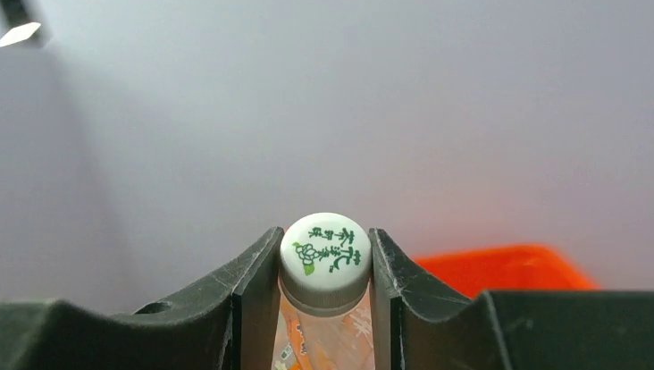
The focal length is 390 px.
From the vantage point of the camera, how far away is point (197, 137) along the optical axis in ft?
2.56

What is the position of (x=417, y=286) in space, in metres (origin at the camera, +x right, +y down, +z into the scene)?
(0.020, 0.023, 0.086)

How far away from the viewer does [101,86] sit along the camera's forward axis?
83.2cm

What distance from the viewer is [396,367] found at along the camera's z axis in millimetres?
73

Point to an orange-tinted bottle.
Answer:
(322,360)

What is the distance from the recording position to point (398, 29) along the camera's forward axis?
0.59m

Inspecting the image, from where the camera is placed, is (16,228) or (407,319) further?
(16,228)

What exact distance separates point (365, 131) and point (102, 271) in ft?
2.13

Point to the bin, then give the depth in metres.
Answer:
[503,265], 0.567 metres

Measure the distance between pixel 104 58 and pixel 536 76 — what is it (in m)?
0.81

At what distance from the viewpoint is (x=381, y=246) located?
11.8cm

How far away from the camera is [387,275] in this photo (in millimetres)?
95

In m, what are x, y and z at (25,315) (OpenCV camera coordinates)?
(-0.026, 0.011, 0.034)

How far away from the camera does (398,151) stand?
647 mm

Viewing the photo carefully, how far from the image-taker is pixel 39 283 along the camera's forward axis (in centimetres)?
73.9

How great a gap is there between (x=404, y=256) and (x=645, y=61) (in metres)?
0.59

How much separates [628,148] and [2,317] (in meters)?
0.68

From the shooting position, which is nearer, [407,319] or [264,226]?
[407,319]

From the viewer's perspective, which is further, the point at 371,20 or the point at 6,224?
the point at 6,224
